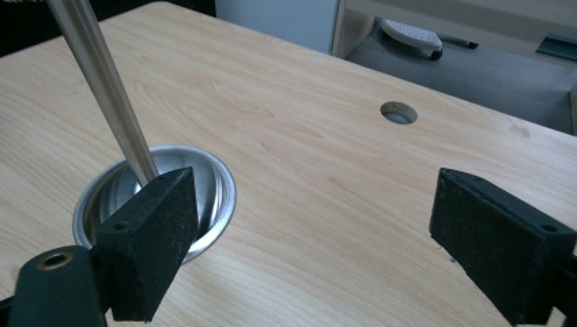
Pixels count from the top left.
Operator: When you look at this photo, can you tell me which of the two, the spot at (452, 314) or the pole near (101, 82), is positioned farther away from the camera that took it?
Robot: spot at (452, 314)
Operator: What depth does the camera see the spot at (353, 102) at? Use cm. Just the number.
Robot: 41.0
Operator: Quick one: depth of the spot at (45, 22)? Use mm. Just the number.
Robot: 1280
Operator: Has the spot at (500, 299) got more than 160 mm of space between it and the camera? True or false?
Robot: False.
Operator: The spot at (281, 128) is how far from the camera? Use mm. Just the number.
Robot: 367
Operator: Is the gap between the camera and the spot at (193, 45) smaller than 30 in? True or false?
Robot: True.
